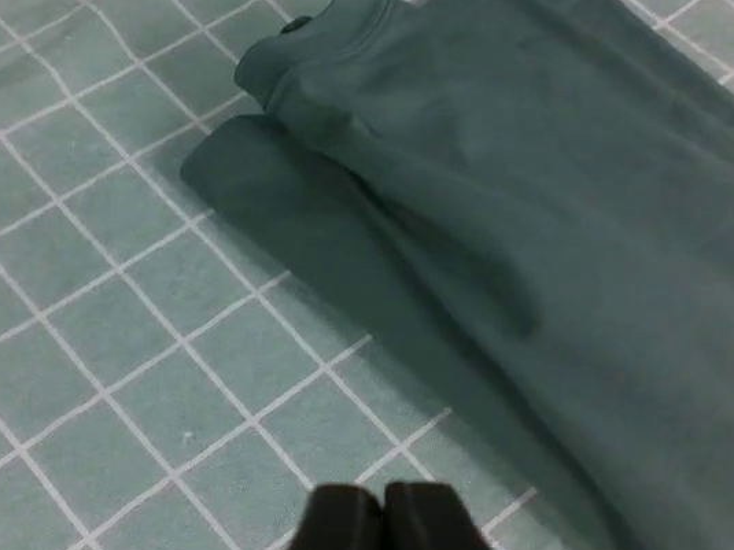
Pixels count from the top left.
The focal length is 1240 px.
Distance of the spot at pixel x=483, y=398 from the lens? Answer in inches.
19.7 in or so.
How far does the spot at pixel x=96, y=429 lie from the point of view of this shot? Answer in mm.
Depth: 499 mm.
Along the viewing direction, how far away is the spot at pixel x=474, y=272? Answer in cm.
Approximately 49.8 cm.
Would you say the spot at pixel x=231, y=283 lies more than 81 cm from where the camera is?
No.
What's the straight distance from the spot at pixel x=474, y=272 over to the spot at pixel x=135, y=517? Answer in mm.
approx 164 mm
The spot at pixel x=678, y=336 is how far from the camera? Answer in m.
The spot at pixel x=678, y=336 sits about 0.484 m away.
